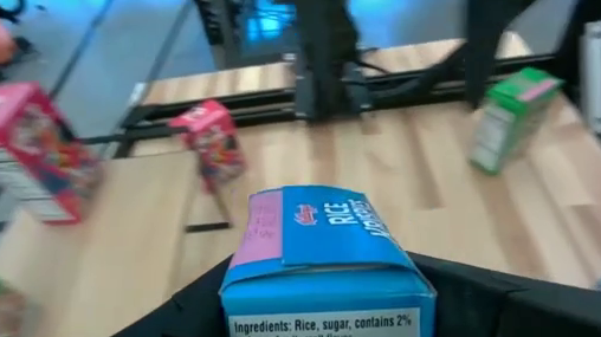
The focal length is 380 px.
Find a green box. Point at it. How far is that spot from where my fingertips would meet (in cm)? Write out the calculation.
Where the fingertips would meet: pixel (315, 269), depth ~ 11.0 cm
Green box: pixel (518, 98), depth ~ 44.4 cm
Ahead = object depth - fingertip depth = 44.4 - 11.0 = 33.4 cm
Right of the fingertips ~ 27.0 cm
Down from the fingertips ~ -14.1 cm
Distance = sqrt(ahead**2 + right**2 + down**2) = sqrt(33.4**2 + 27.0**2 + (-14.1)**2) = 45.2 cm
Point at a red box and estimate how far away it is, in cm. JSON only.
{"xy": [206, 127], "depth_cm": 50.3}
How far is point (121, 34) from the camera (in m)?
3.10
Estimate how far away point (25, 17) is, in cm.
360.5
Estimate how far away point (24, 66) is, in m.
2.96
